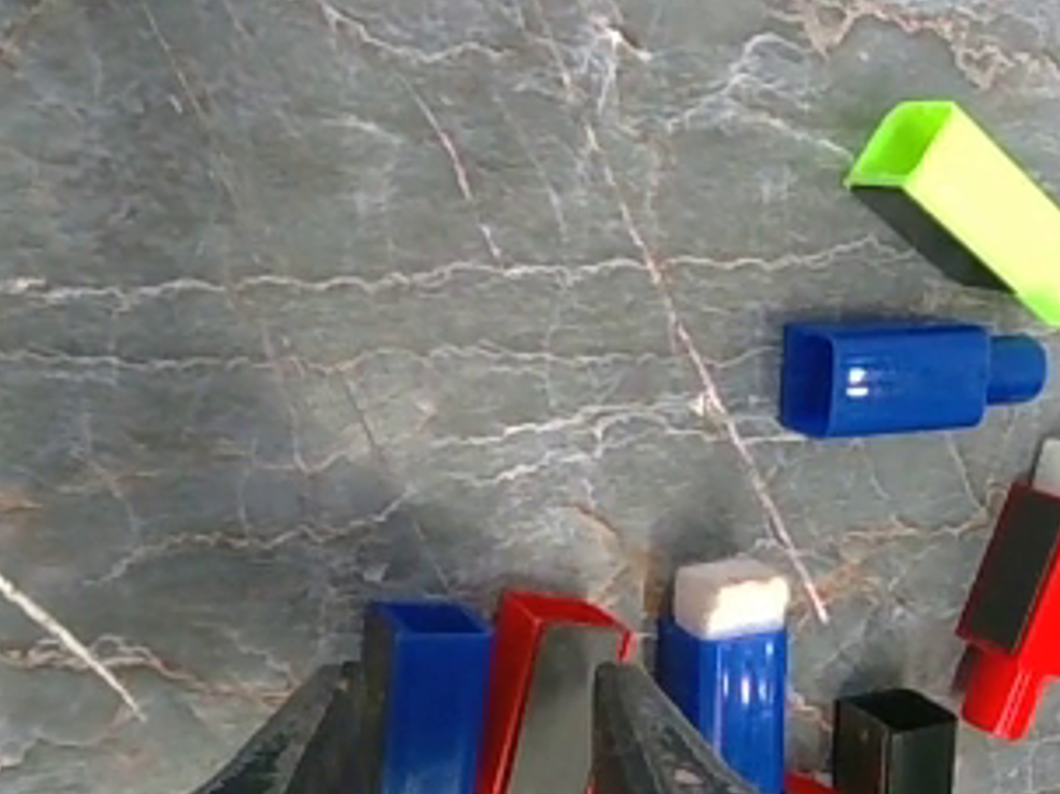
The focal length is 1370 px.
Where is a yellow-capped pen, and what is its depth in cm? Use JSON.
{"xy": [932, 169], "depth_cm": 15.6}
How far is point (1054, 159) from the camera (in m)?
0.177
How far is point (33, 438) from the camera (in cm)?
14.1
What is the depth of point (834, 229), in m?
0.168
